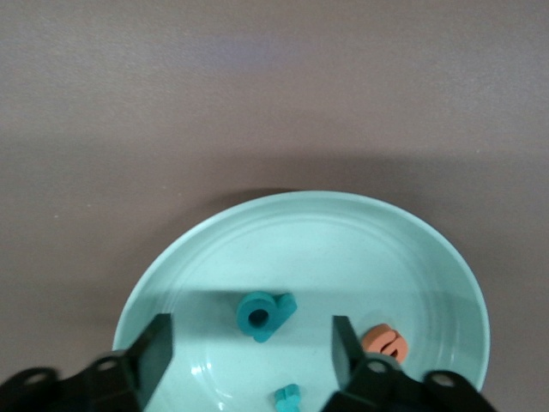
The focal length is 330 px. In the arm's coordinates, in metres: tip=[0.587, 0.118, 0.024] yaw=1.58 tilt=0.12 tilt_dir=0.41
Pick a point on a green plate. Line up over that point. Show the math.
Green plate: pixel (326, 232)
Spot straight below the gripper: (255, 313)
Error right in the image ≈ 0.038 m
Error up in the image ≈ 0.044 m
Image right, in the arm's axes = (cos(yaw), sin(yaw)) = (cos(1.58), sin(1.58)) = (-0.009, 1.000)
Image up, in the arm's axes = (-sin(yaw), cos(yaw)) = (-1.000, -0.009)
Move = error right × image right + error up × image up = 0.038 × (-0.009, 1.000) + 0.044 × (-1.000, -0.009) = (-0.044, 0.038) m
New position = tip + move = (0.587, 0.118) + (-0.044, 0.038) = (0.543, 0.156) m
Distance to move = √((-0.044)² + 0.038²) = 0.058 m
Lined up before moving (within 0.02 m)? 0.058 ≥ 0.02, so no
